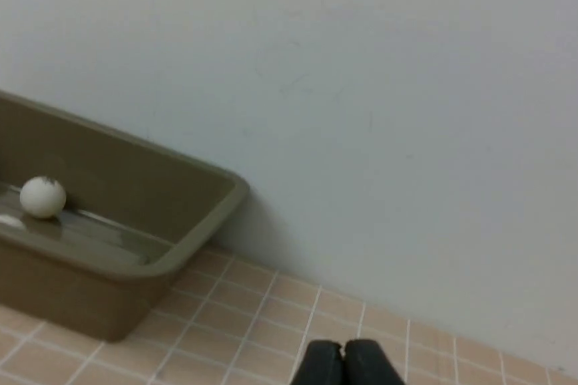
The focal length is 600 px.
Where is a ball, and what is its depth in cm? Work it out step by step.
Position in the image: (42, 195)
Edge pixels: (36, 216), (49, 177)
Apparent size = √((49 - 36)² + (216 - 177)²) = 41 px
True size ≈ 4.0 cm
Depth = focal length · true size / apparent size = 600 · 4.0 / 41 = 58.5 cm
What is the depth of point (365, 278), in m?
0.630
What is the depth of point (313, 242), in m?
0.626
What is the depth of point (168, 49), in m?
0.580
